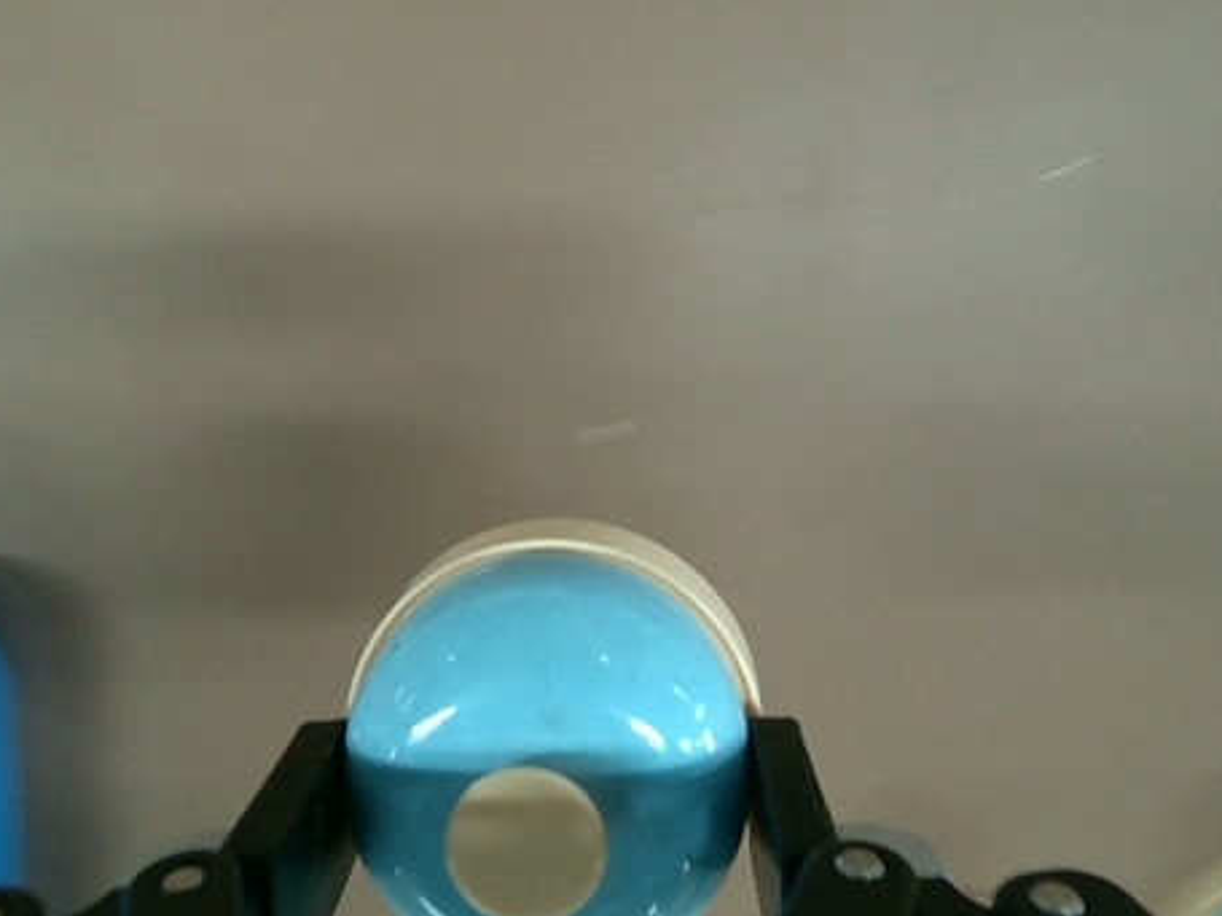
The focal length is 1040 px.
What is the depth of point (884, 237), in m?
0.328
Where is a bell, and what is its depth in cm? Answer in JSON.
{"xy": [549, 734], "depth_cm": 13.1}
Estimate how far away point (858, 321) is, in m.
0.332
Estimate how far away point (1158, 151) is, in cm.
32.6
